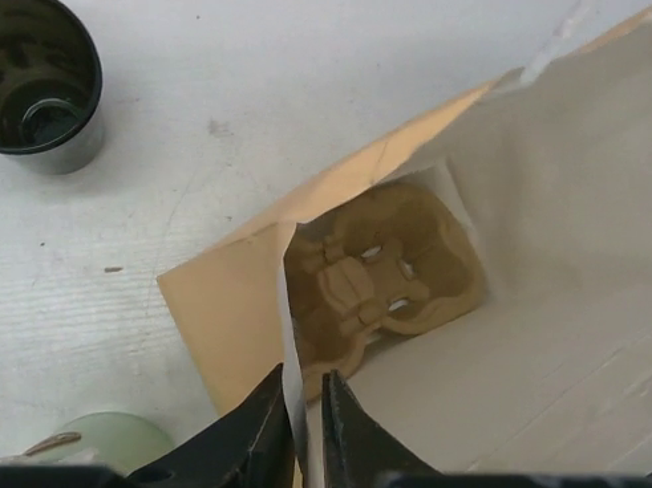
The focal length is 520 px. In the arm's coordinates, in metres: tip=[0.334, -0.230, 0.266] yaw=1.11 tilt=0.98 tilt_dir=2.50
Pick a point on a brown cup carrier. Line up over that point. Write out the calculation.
Brown cup carrier: pixel (396, 268)
Where the gripper would land: (234, 361)
Offset right in the picture ~ 0.100 m
Offset up in the picture ~ 0.064 m
Picture right, in the arm's axes = (cos(yaw), sin(yaw)) = (cos(1.11), sin(1.11)) = (0.445, 0.896)
Picture up, in the arm's axes = (-sin(yaw), cos(yaw)) = (-0.896, 0.445)
Move = offset right * picture right + offset up * picture up = 0.100 * (0.445, 0.896) + 0.064 * (-0.896, 0.445) = (-0.013, 0.118) m
Goal = tip + move = (0.334, -0.230) + (-0.013, 0.118) = (0.321, -0.112) m
Length of the move = sqrt((-0.013)**2 + 0.118**2) = 0.119 m
Lined up to begin with (within 0.02 m)? 0.119 >= 0.02, so no
